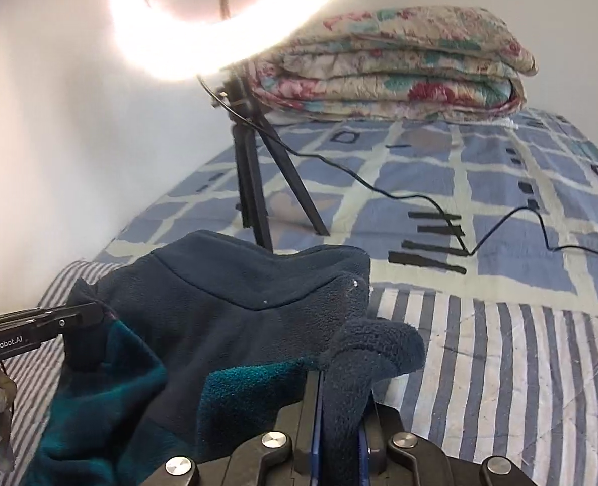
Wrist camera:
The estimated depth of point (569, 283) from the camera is 22.6 cm.
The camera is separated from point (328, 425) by 8.0 cm.
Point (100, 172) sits 51.6 cm from the camera.
